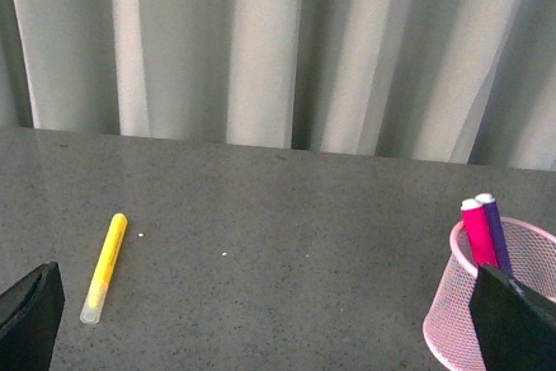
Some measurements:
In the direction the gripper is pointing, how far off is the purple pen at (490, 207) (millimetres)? Looks like 212 mm.
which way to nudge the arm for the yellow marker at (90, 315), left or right I'm going with left.
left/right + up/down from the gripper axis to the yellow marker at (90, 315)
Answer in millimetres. Move the gripper 110 mm to the left and 233 mm down.
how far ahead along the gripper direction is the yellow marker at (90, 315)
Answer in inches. The yellow marker at (90, 315): 8.8 in.
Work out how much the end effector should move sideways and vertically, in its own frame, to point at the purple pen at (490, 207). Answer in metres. The alignment correction needed for the purple pen at (490, 207) in the tool frame is 0.180 m to the right and 0.121 m down.
